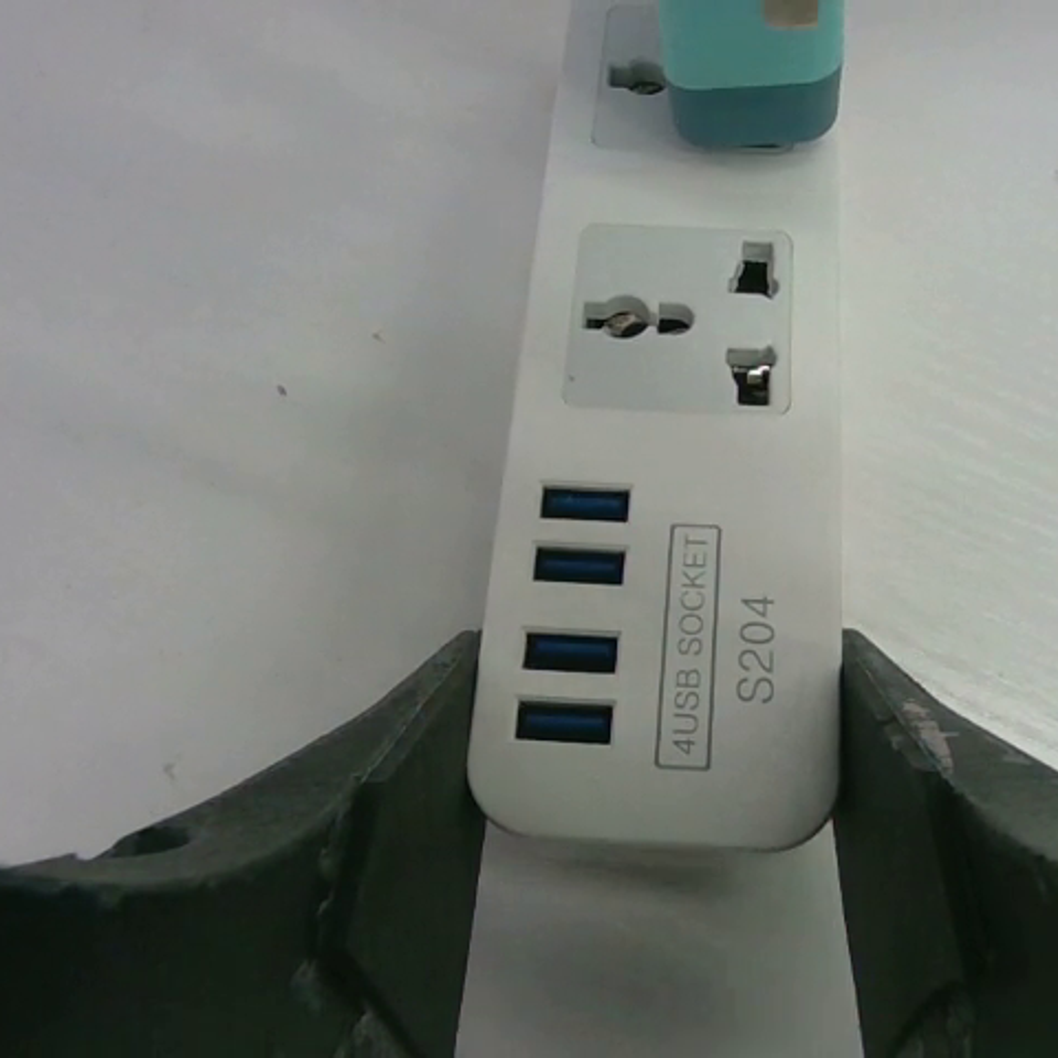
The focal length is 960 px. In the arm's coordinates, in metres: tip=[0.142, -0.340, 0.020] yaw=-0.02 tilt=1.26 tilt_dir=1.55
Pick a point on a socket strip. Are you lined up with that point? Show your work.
Socket strip: pixel (655, 721)
Where the gripper would land if lowered vertically: (661, 651)
Gap right in the image ≈ -0.001 m
Gap up in the image ≈ -0.015 m
Image right, in the arm's axes = (cos(yaw), sin(yaw)) = (cos(-0.02), sin(-0.02)) = (1.000, -0.020)
Image up, in the arm's axes = (-sin(yaw), cos(yaw)) = (0.020, 1.000)
Move = gap right × image right + gap up × image up = -0.001 × (1.000, -0.020) + (-0.015) × (0.020, 1.000) = (-0.001, -0.015) m
New position = tip + move = (0.142, -0.340) + (-0.001, -0.015) = (0.141, -0.355) m
Length of the move = √((-0.001)² + (-0.015)²) = 0.015 m
Lined up (within 0.02 m)? 0.015 < 0.02, so yes
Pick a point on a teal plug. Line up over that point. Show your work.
Teal plug: pixel (752, 49)
Where the gripper would land if lowered vertically: (661, 651)
Gap right in the image ≈ 0.014 m
Gap up in the image ≈ 0.081 m
Image right, in the arm's axes = (cos(yaw), sin(yaw)) = (cos(-0.02), sin(-0.02)) = (1.000, -0.020)
Image up, in the arm's axes = (-sin(yaw), cos(yaw)) = (0.020, 1.000)
Move = gap right × image right + gap up × image up = 0.014 × (1.000, -0.020) + 0.081 × (0.020, 1.000) = (0.016, 0.081) m
New position = tip + move = (0.142, -0.340) + (0.016, 0.081) = (0.158, -0.259) m
Length of the move = √(0.016² + 0.081²) = 0.083 m
Lined up before moving (within 0.02 m)? 0.083 ≥ 0.02, so no
